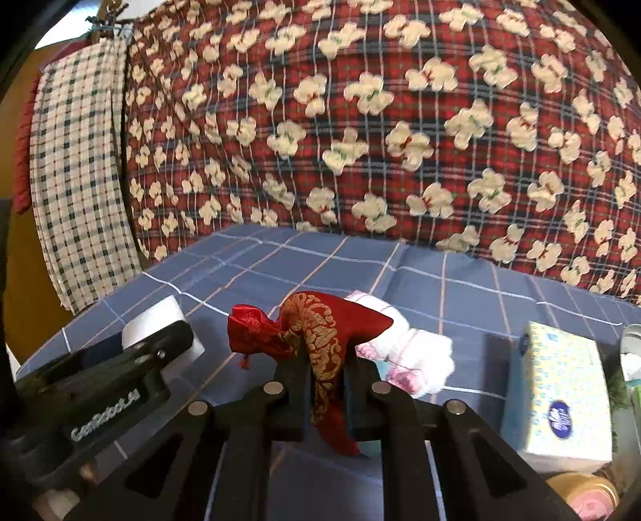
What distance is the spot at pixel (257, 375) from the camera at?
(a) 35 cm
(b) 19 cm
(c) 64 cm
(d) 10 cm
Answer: (b)
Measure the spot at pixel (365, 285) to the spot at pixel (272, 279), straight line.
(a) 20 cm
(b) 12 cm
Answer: (b)
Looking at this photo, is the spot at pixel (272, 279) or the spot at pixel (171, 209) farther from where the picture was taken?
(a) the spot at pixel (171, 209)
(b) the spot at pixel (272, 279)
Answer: (a)
